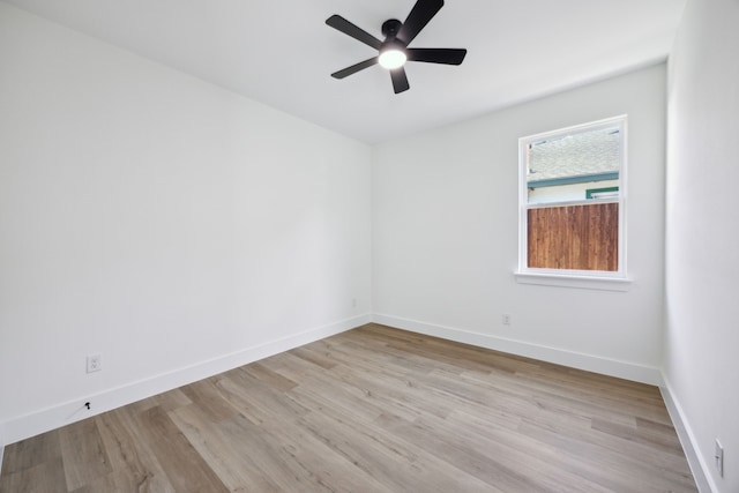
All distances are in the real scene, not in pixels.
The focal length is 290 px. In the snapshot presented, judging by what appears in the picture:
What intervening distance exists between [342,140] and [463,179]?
1.73 metres

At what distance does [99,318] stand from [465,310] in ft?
11.2

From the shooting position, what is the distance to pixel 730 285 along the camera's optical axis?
3.79ft

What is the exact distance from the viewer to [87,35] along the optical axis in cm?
203

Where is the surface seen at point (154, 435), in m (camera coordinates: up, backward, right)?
(-1.20, -1.84, -1.37)

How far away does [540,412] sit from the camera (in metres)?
2.06

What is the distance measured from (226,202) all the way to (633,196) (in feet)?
12.0

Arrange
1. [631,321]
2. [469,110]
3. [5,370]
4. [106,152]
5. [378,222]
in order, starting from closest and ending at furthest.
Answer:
[5,370] < [106,152] < [631,321] < [469,110] < [378,222]

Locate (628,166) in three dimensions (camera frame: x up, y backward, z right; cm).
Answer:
(69, -251, 224)

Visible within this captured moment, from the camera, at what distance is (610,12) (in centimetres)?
183

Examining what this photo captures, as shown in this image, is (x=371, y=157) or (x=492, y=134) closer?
(x=492, y=134)

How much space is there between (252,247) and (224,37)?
1.78m

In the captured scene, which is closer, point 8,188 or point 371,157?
point 8,188

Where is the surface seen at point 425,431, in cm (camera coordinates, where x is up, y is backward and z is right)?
(-120, -188, 36)

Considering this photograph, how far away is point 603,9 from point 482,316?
2.76 meters

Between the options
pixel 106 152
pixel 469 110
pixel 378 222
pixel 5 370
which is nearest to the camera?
pixel 5 370

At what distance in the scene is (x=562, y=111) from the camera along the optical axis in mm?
2836

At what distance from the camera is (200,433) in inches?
73.4

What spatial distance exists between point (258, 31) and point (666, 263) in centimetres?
354

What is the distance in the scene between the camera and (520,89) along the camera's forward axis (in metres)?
2.77

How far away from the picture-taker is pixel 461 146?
11.4 ft

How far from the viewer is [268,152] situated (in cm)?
314

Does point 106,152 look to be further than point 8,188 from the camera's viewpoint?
Yes
